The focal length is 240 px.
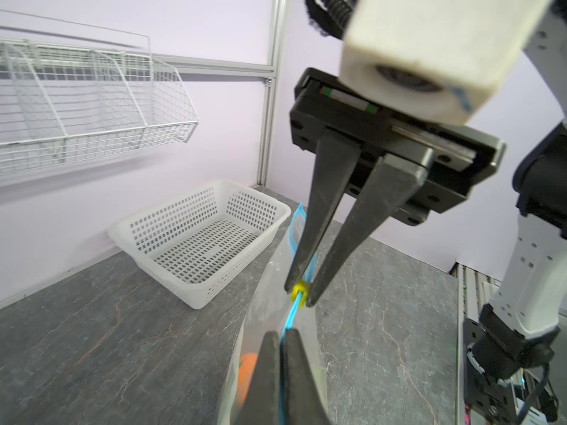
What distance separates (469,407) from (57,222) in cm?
82.0

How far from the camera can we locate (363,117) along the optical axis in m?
0.12

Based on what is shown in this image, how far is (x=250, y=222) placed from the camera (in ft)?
2.31

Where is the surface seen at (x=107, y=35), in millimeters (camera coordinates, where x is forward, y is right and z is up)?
(421, -321, 301)

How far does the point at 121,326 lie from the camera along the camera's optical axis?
42.4 cm

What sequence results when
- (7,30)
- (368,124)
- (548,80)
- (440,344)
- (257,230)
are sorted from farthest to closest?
(257,230), (440,344), (7,30), (548,80), (368,124)

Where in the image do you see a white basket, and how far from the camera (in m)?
[204, 236], 0.652 m

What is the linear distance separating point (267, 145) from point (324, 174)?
85.8cm

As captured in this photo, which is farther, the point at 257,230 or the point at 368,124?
the point at 257,230

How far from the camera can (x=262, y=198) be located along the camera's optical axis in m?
0.67

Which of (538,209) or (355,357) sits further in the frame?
(355,357)

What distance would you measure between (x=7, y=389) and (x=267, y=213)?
53.9 cm

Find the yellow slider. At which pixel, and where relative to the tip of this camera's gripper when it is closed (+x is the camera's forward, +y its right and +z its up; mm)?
(301, 288), offset (30, 13, 13)

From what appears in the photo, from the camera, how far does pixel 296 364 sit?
75 millimetres

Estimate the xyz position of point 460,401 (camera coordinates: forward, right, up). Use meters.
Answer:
(0.414, 0.296, -0.296)

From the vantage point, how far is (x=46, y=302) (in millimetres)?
437

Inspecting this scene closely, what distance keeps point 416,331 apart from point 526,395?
18.1 cm

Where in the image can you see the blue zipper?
(292,315)

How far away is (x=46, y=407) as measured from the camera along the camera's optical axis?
319 mm

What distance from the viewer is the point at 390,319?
0.53 m
